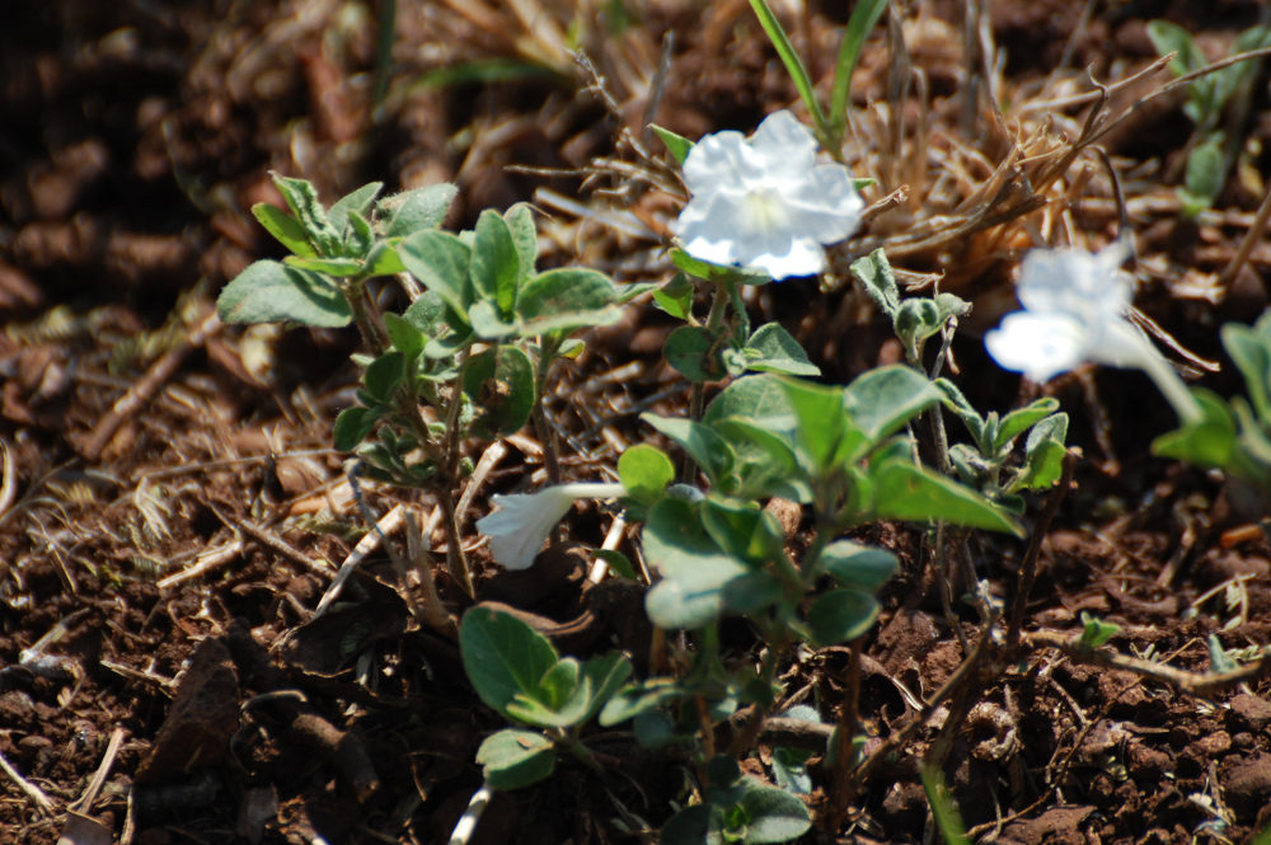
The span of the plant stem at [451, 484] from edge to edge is 0.2 centimetres.
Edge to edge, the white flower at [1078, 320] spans 2.7 centimetres.
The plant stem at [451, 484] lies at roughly 26.3 centimetres from the camera.
